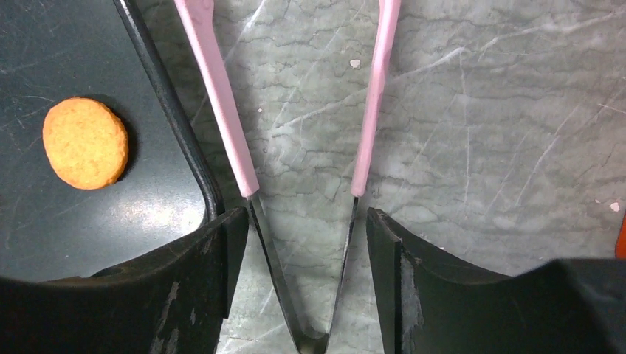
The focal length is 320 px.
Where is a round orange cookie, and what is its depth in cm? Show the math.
Location: (86, 136)
Edges: (85, 98), (85, 189)
Span in pixels = 189 − 98 = 91 px
Actual span ≈ 4.3 cm
Depth = focal length × actual span ÷ span in pixels = 320 × 4.3 ÷ 91 = 15.1 cm
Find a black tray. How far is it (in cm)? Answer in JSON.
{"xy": [72, 230], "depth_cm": 16.6}
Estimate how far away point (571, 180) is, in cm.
14.3
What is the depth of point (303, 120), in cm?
14.8
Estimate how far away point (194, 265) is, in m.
0.089
